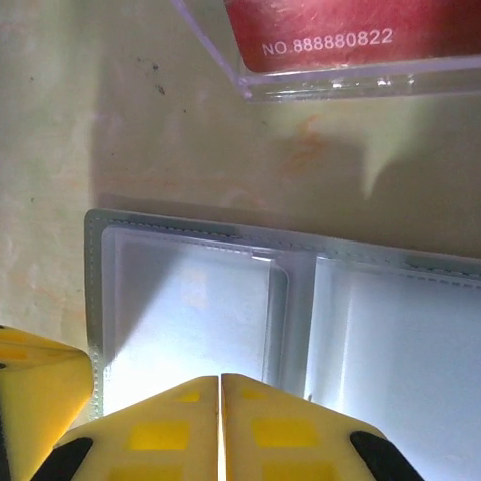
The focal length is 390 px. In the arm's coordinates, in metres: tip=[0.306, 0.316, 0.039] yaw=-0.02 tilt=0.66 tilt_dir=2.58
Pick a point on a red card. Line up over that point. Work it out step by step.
Red card: at (341, 34)
Going straight down, the gripper lands at: (250, 371)
Error right in the picture ≈ 0.025 m
Error up in the picture ≈ 0.079 m
Picture right, in the arm's axes = (cos(yaw), sin(yaw)) = (cos(-0.02), sin(-0.02)) = (1.000, -0.020)
Picture up, in the arm's axes = (-sin(yaw), cos(yaw)) = (0.020, 1.000)
Move = error right × picture right + error up × picture up = 0.025 × (1.000, -0.020) + 0.079 × (0.020, 1.000) = (0.027, 0.079) m
Target = tip + move = (0.306, 0.316) + (0.027, 0.079) = (0.333, 0.395) m
Distance to move = √(0.027² + 0.079²) = 0.083 m
Already lined up (within 0.02 m)? 0.083 ≥ 0.02, so no
